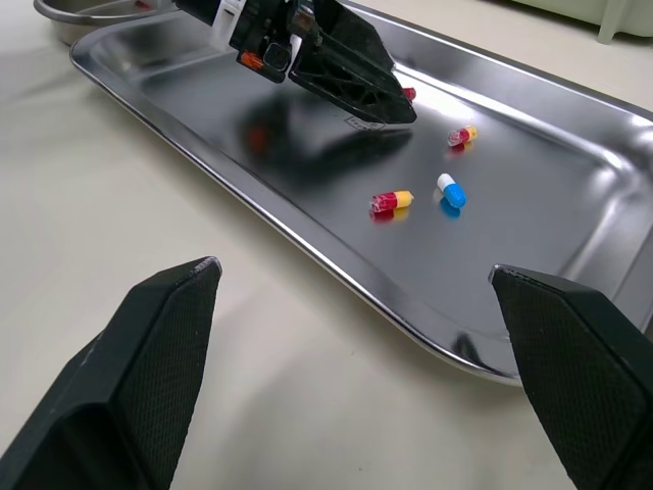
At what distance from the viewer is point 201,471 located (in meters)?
0.105

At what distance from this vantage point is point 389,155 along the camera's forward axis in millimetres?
210

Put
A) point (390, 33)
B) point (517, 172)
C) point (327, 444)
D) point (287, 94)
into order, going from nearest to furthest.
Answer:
point (327, 444) < point (517, 172) < point (287, 94) < point (390, 33)

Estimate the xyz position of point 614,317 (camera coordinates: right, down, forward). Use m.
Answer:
(0.050, 0.012, 0.068)

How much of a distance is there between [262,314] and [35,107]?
193mm

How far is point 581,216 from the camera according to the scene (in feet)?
0.607

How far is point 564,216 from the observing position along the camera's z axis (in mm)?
184

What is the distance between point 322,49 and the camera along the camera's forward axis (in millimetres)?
198

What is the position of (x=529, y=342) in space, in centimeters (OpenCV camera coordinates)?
(4.3, 2.0, 8.5)

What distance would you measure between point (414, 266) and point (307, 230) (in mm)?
47

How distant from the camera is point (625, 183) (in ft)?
0.667

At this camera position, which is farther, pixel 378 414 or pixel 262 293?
pixel 262 293

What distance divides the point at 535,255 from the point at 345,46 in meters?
0.138

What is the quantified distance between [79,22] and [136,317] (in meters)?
0.273

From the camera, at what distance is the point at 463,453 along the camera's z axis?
11.1 cm

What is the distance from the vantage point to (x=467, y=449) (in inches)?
4.41

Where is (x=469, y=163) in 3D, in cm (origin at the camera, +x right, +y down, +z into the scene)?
(7.6, -4.5, 21.0)

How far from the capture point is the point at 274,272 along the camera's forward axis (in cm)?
15.2

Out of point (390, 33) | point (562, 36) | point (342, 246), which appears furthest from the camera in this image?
point (562, 36)

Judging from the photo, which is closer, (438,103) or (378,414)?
(378,414)

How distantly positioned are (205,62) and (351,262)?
0.210 m

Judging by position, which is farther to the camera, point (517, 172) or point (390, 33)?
point (390, 33)

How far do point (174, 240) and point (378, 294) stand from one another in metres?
0.088
